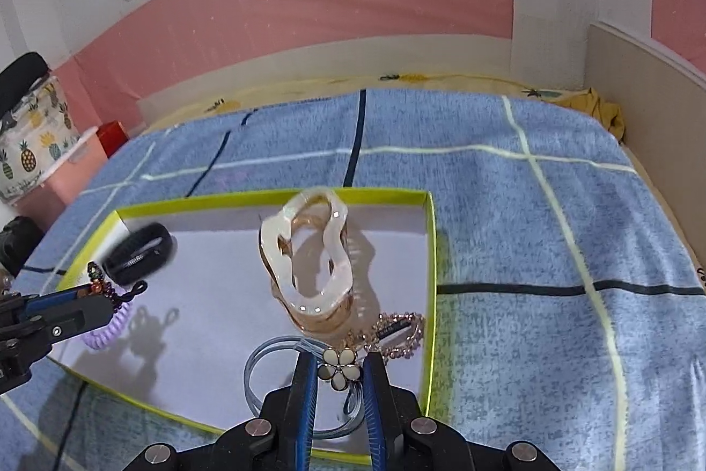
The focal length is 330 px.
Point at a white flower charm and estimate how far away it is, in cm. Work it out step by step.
Position in the image: (337, 370)
Endpoints: (339, 352), (339, 391)
Size in the image = 391 - 352 = 39 px
True size ≈ 1.5 cm
Depth = focal length × true size / size in the image = 330 × 1.5 / 39 = 12.7 cm
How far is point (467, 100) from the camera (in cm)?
31.7
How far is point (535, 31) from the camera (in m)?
0.749
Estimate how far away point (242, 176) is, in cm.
30.0
